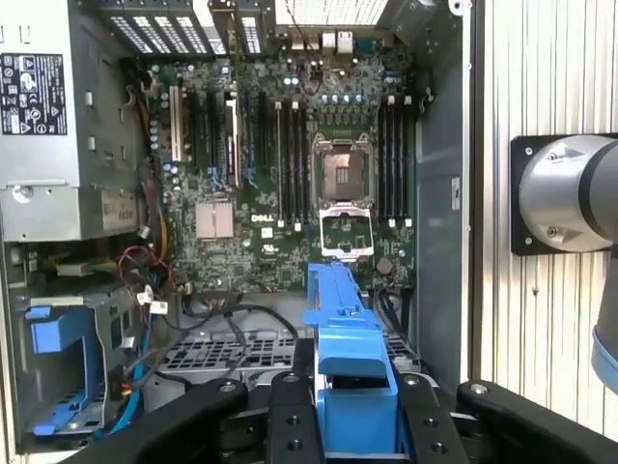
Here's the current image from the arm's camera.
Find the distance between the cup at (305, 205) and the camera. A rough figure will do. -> No cup in view, so I can't say.
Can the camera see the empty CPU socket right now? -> Yes.
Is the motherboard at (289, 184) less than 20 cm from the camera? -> No.
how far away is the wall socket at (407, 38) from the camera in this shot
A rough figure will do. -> I can't see the wall socket here.
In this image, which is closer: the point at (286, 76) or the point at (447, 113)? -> Depth-wise, of the point at (286, 76) and the point at (447, 113), the nearer is the point at (447, 113).
